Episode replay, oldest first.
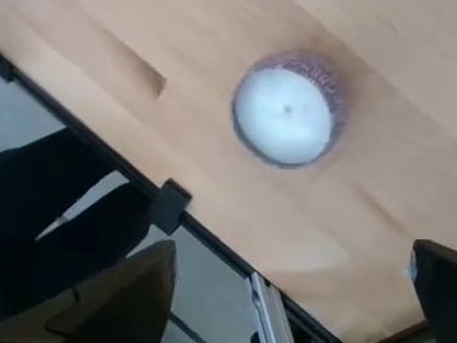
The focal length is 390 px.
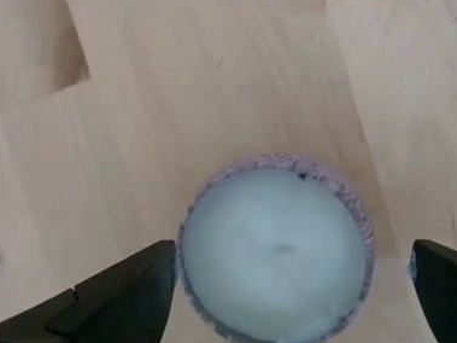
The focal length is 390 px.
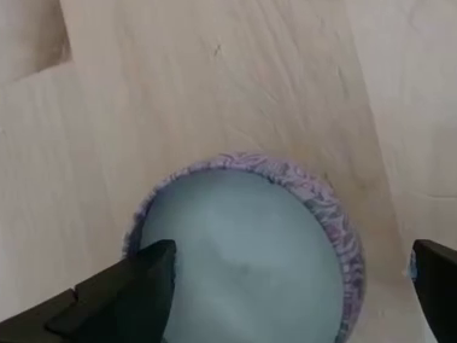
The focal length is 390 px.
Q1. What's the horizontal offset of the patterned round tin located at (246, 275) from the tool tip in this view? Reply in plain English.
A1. I'd say 1.3 cm to the left.

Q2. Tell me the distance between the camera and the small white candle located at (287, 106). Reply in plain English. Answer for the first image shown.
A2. Estimated at 20.3 cm.

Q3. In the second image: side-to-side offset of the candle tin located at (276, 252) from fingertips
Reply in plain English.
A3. Around 0.4 cm to the left.

